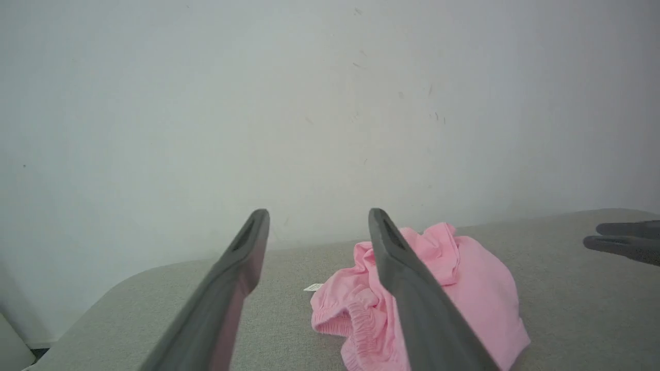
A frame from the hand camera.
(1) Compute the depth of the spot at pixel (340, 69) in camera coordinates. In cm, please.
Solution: It's roughly 51.2 cm from the lens.
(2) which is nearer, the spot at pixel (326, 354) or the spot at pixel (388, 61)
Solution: The spot at pixel (326, 354) is closer.
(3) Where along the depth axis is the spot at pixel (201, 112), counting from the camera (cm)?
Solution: Depth: 52.0 cm.
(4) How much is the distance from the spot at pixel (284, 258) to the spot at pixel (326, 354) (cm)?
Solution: Somewhere around 20.3 cm.
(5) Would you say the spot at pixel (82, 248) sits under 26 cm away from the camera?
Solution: No
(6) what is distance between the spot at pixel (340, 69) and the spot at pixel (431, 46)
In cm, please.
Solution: Best guess: 19.0 cm.
